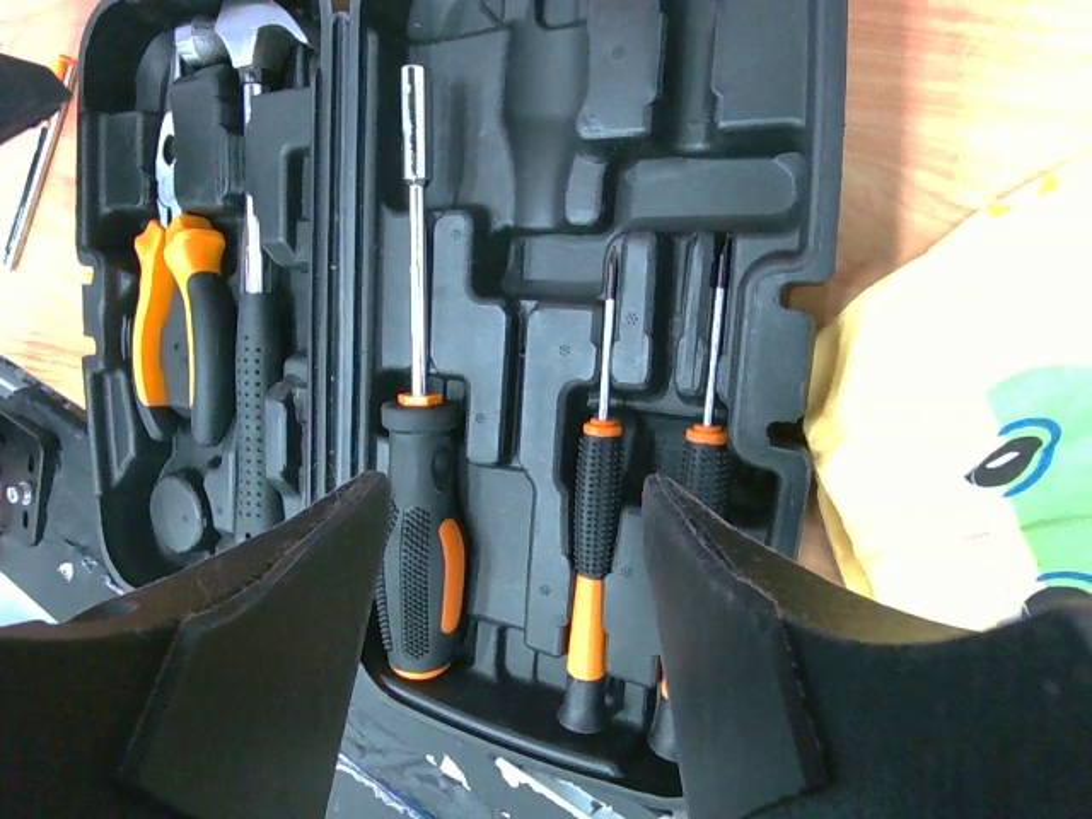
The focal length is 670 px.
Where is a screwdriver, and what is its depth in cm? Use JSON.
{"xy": [598, 499], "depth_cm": 18.9}
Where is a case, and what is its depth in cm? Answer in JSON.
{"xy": [666, 128], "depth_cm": 17.8}
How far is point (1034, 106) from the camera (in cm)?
15.6
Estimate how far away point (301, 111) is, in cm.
22.5
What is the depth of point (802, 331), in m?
0.153
